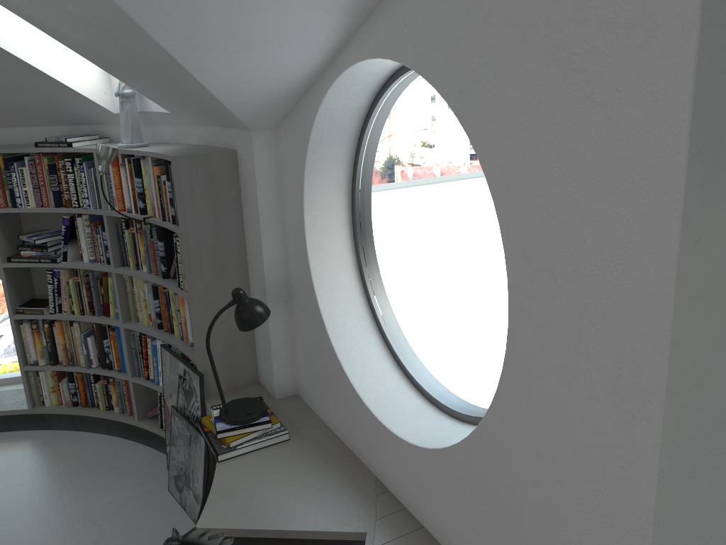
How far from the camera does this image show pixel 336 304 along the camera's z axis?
3.09m

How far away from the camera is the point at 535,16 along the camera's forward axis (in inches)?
59.7

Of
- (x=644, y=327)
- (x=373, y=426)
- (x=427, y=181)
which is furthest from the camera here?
(x=427, y=181)

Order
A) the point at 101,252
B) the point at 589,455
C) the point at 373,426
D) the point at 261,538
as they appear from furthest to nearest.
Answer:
the point at 101,252, the point at 373,426, the point at 261,538, the point at 589,455

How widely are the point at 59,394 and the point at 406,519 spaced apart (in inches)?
126

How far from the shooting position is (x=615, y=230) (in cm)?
141

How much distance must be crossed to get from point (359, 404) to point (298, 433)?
50cm

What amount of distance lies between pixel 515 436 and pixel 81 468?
3.36m

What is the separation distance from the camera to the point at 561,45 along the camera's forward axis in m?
1.46

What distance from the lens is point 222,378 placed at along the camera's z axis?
3.61 meters

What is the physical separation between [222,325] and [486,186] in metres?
18.3

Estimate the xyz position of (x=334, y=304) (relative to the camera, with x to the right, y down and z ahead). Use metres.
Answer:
(-0.14, 0.25, 3.09)

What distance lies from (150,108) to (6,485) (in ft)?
8.39

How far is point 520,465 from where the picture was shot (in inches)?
73.3

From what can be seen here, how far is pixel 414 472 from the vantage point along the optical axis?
8.08 feet

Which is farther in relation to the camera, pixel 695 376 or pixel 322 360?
pixel 322 360

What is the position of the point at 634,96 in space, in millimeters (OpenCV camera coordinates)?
(568, -329, 1312)

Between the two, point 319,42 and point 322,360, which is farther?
point 322,360

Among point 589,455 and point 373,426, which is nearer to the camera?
point 589,455

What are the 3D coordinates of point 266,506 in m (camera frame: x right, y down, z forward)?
(-0.40, 1.05, 2.62)

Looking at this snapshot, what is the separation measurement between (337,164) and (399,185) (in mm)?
17363

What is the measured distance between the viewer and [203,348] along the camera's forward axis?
351 cm

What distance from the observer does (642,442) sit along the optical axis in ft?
4.74
